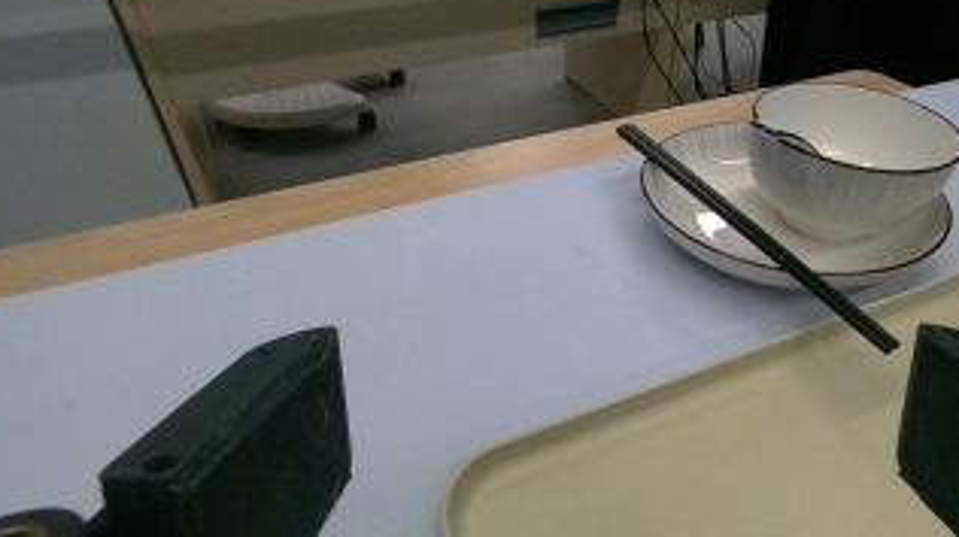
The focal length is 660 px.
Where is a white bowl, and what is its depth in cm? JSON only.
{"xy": [848, 189], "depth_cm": 33.7}
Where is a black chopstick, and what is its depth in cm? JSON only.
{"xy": [629, 128], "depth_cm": 43.6}
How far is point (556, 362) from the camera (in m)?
0.326
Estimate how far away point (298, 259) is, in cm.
39.1
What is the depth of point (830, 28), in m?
1.346
